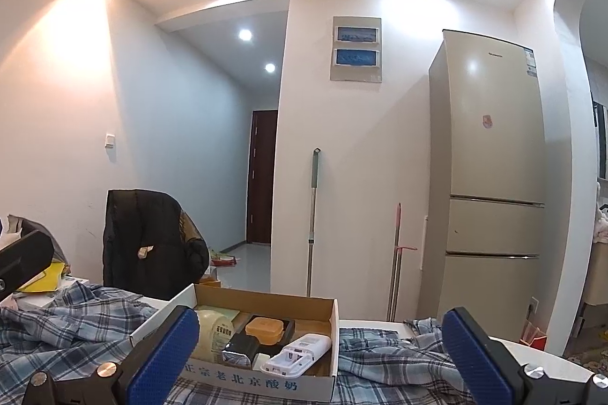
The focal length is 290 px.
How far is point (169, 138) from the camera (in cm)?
240.2
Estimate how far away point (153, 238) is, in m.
1.35
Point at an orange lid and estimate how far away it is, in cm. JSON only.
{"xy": [269, 329], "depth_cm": 33.4}
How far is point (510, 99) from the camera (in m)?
1.03
